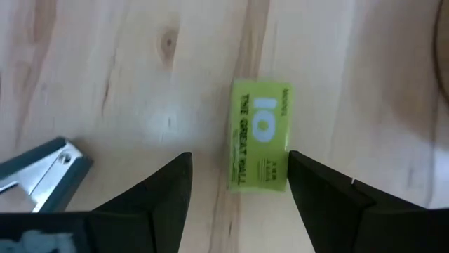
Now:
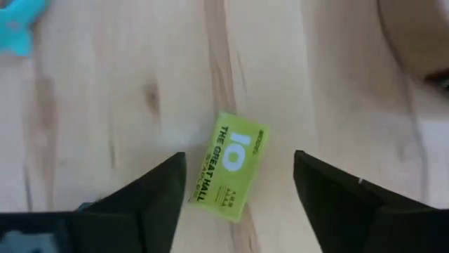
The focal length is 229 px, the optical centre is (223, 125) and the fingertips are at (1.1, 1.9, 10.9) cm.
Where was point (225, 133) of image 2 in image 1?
[247, 101]
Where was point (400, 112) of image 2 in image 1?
[422, 135]
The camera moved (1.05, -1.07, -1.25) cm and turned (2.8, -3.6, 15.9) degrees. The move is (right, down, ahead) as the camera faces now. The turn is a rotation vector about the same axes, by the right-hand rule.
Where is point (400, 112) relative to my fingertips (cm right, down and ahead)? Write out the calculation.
Same point in image 1: (422, 135)
Lens distortion: small
Without the rotation = (422, 135) rotated by (-2.8, 3.6, -15.9) degrees = (444, 87)
Disparity in x = 444 - 400 = 44 px
Pixels from centre = 444 - 223 = 221 px
Depth = (focal length * move right - pixels from centre * move ahead) / disparity = (229 * 1.05 - 221 * (-1.25)) / 44 = (240.45 - (-276.25)) / 44 = 516.7 / 44 = 11.7 cm
Right of the camera ~ 9.2 cm
Down from the camera ~ -0.7 cm
From the fingertips = (right, down, depth) - fingertips = (9.2, -0.7, 11.7) - (1.1, 1.9, 10.9) = (8.1, -2.6, 0.8) cm
Would the fingertips close on that exact spot? no
